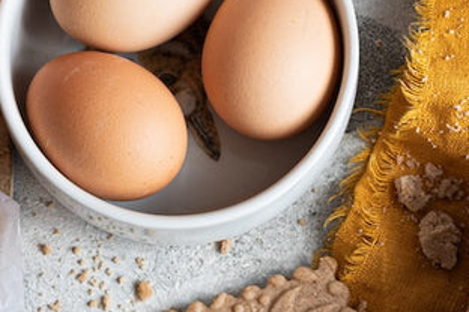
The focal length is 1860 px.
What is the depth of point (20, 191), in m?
0.624
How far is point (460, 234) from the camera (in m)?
0.611
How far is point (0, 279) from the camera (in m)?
0.622
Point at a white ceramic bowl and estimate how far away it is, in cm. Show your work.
Position in the image: (200, 176)
Edge pixels: (14, 140), (357, 41)
Size in the image = √((357 − 14)² + (140 − 41)²) = 357 px
Real size ≈ 11.4 cm
Depth = focal length × real size ÷ size in the image = 1860 × 11.4 ÷ 357 = 59.4 cm
